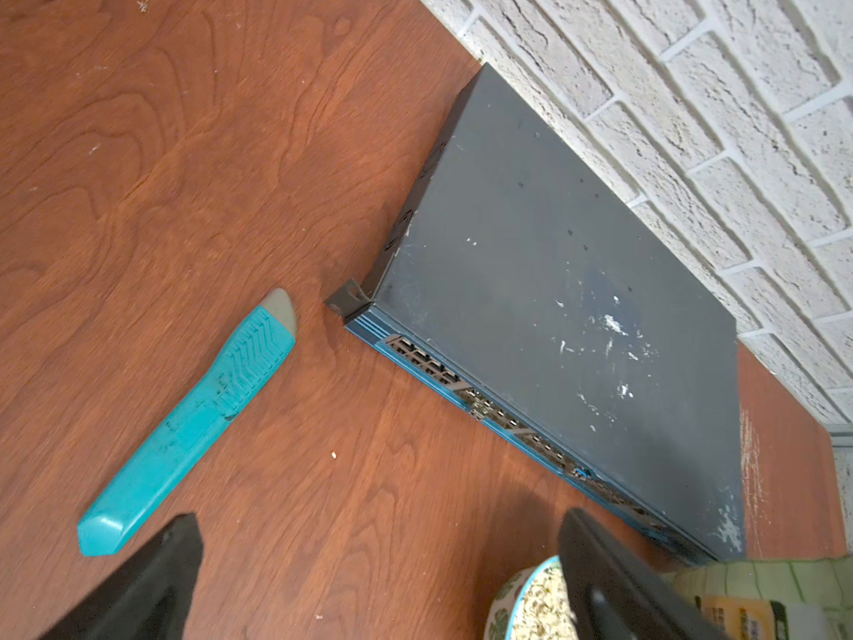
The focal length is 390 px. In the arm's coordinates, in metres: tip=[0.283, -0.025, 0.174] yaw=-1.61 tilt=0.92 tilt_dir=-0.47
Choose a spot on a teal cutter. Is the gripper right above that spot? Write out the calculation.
Teal cutter: pixel (258, 346)
Going straight down, the gripper lands at: (250, 481)
Gap right in the picture ≈ -0.007 m (measured in the arm's xy plane; from this camera angle, the point appears right of the landing spot)
Gap up in the picture ≈ 0.073 m
Picture right, in the arm's axes = (cos(yaw), sin(yaw)) = (cos(-1.61), sin(-1.61)) = (-0.039, -0.999)
Picture up, in the arm's axes = (-sin(yaw), cos(yaw)) = (0.999, -0.039)
Move = gap right × picture right + gap up × picture up = -0.007 × (-0.039, -0.999) + 0.073 × (0.999, -0.039) = (0.073, 0.004) m
Target = tip + move = (0.283, -0.025) + (0.073, 0.004) = (0.356, -0.021) m
Distance to move = √(0.073² + 0.004²) = 0.073 m
Lined up (within 0.02 m)? 0.073 ≥ 0.02, so no
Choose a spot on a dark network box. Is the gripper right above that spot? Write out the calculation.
Dark network box: pixel (524, 295)
Going straight down, the gripper lands at: (250, 481)
Gap right in the picture ≈ 0.195 m
Gap up in the picture ≈ 0.128 m
Picture right, in the arm's axes = (cos(yaw), sin(yaw)) = (cos(-1.61), sin(-1.61)) = (-0.039, -0.999)
Picture up, in the arm's axes = (-sin(yaw), cos(yaw)) = (0.999, -0.039)
Move = gap right × picture right + gap up × picture up = 0.195 × (-0.039, -0.999) + 0.128 × (0.999, -0.039) = (0.120, -0.200) m
Target = tip + move = (0.283, -0.025) + (0.120, -0.200) = (0.403, -0.225) m
Distance to move = √(0.120² + (-0.200)²) = 0.233 m
Lined up (within 0.02 m)? 0.233 ≥ 0.02, so no
